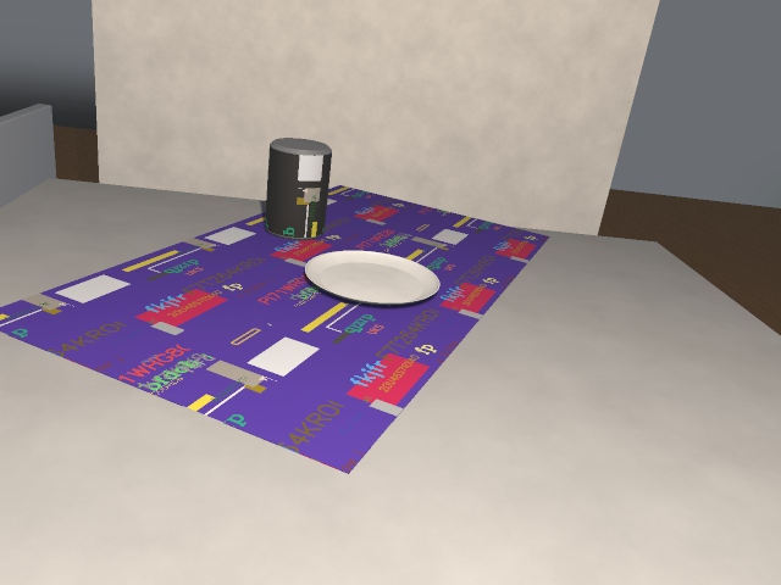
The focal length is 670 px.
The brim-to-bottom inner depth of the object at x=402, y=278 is 8mm.
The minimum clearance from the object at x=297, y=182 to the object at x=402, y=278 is 65mm.
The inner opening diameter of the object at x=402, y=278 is 141mm.
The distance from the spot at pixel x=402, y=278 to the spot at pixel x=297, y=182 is 171mm.
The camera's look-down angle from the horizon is 23°.
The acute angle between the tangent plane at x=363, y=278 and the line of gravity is 90°.
